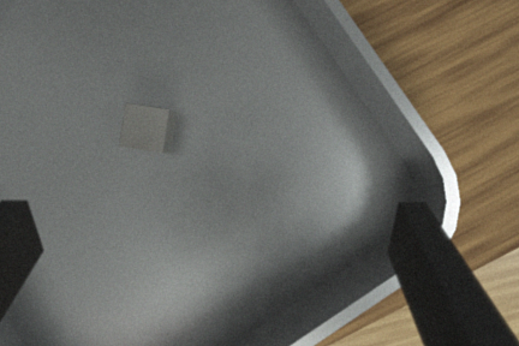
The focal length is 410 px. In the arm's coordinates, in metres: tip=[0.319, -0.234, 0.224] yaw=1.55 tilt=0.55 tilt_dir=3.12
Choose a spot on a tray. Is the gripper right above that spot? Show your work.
Tray: at (243, 160)
Where the gripper would land: (234, 183)
Error right in the image ≈ 0.005 m
Error up in the image ≈ 0.014 m
Image right, in the arm's axes = (cos(yaw), sin(yaw)) = (cos(1.55), sin(1.55)) = (0.021, 1.000)
Image up, in the arm's axes = (-sin(yaw), cos(yaw)) = (-1.000, 0.021)
Move = error right × image right + error up × image up = 0.005 × (0.021, 1.000) + 0.014 × (-1.000, 0.021) = (-0.014, 0.005) m
New position = tip + move = (0.319, -0.234) + (-0.014, 0.005) = (0.305, -0.229) m
Distance to move = √((-0.014)² + 0.005²) = 0.015 m
Lined up (within 0.02 m)? 0.015 < 0.02, so yes
